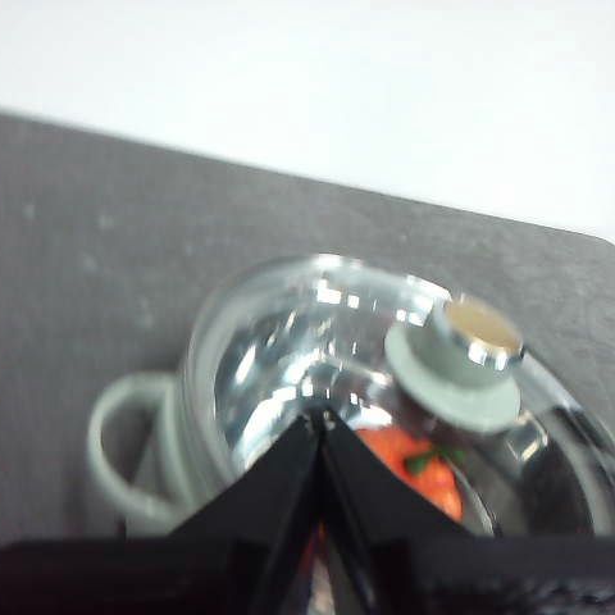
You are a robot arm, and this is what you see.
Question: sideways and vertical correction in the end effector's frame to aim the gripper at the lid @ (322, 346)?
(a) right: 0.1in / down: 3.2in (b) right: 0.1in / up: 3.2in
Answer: a

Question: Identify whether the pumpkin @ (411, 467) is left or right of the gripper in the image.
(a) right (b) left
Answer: a

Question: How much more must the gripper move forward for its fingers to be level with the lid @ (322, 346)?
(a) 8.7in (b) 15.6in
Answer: a

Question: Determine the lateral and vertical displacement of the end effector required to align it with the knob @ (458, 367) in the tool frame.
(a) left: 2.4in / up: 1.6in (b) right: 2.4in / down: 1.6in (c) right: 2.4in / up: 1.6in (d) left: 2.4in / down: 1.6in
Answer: b

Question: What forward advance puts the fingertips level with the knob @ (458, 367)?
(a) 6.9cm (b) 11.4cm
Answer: b

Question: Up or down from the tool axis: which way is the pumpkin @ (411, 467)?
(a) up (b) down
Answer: b

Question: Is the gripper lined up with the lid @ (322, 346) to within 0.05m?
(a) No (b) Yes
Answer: a

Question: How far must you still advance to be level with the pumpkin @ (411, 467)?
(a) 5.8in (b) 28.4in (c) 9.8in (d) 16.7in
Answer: a

